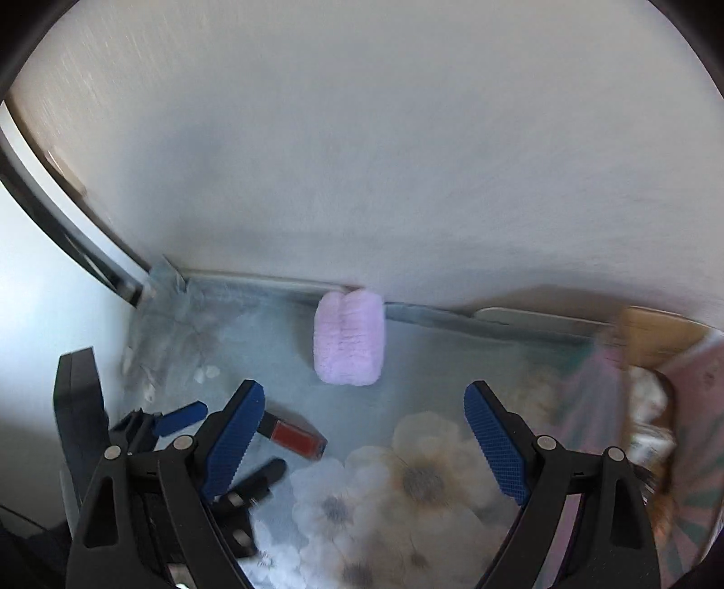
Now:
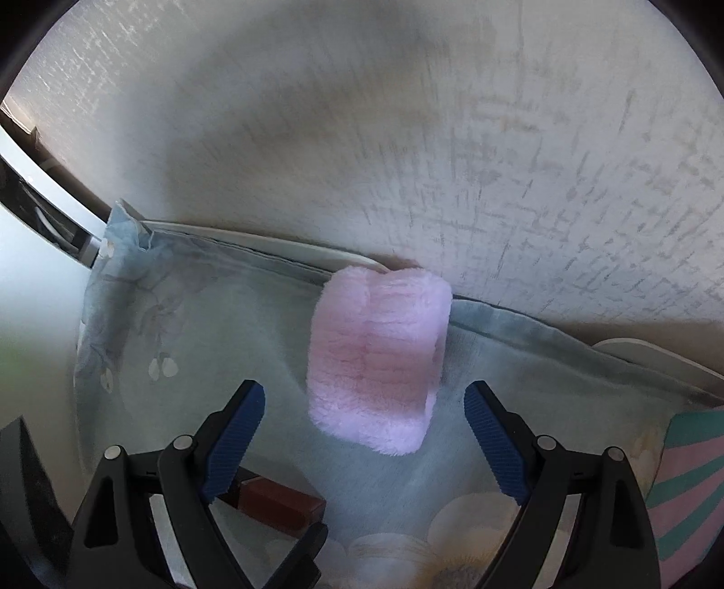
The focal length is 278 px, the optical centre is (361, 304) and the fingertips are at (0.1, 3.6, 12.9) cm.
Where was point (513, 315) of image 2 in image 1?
[422, 308]
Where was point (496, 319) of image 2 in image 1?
[412, 312]
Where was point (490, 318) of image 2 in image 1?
[408, 312]
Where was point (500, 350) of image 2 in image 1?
[417, 329]
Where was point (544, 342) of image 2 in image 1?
[445, 321]
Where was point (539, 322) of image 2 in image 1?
[438, 310]
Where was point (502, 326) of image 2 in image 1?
[416, 315]
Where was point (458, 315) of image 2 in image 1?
[389, 313]
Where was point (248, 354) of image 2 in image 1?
[270, 354]
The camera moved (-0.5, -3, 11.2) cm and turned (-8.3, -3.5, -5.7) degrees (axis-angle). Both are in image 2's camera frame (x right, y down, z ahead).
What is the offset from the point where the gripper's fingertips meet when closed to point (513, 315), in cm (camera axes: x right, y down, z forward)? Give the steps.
Match in image 1: (422, 308)
Lens distortion: too large to triangulate
Depth by eye ≈ 11.4 cm
Right of the camera ≈ 7.0 cm
Down from the camera ≈ 0.5 cm
From the fingertips = (right, down, depth) − fingertips = (7.0, 0.5, 11.4) − (0.1, 3.6, 12.9) = (6.9, -3.1, -1.5) cm
Would closing now pinch that exact spot? no
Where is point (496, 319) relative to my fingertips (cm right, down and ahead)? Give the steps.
Match in image 1: (412, 312)
Lens distortion: too large to triangulate
Depth by eye ≈ 12.1 cm
Right of the camera ≈ 6.4 cm
Down from the camera ≈ 0.7 cm
From the fingertips = (right, down, depth) − fingertips = (6.4, 0.7, 12.1) − (0.1, 3.6, 12.9) = (6.3, -2.9, -0.8) cm
Would closing now pinch that exact spot? no
